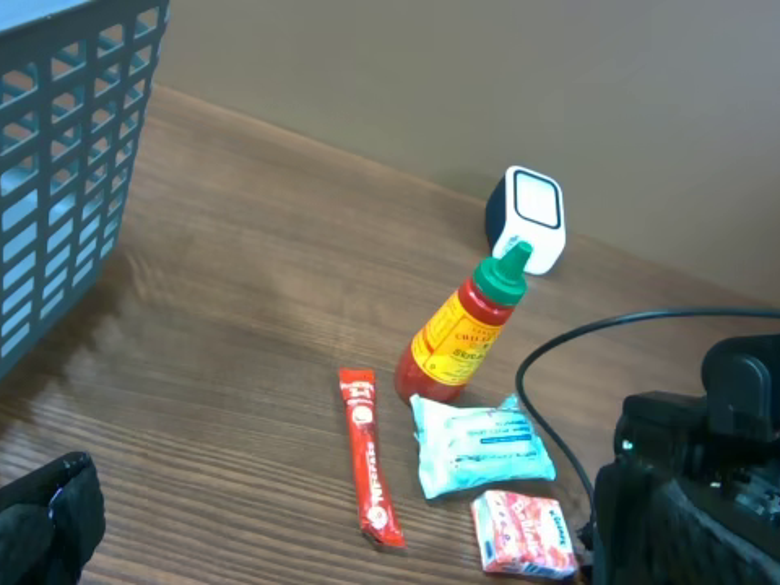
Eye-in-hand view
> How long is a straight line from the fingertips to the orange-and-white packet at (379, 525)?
About 31.4 cm.
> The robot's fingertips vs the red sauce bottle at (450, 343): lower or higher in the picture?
In the picture, the robot's fingertips appear lower than the red sauce bottle at (450, 343).
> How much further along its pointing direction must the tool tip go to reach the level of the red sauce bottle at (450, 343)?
29.8 cm along the approach axis.
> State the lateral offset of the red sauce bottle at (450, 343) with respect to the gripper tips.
About 7.7 cm to the right.
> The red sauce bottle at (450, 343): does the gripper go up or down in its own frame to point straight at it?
In the tool frame, the vertical direction toward the red sauce bottle at (450, 343) is down.
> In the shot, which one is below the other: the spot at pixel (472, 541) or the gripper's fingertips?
In the shot, the spot at pixel (472, 541) is below the gripper's fingertips.
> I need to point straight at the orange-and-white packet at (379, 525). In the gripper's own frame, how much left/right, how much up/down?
It's 1.7 cm to the right and 24.5 cm down.
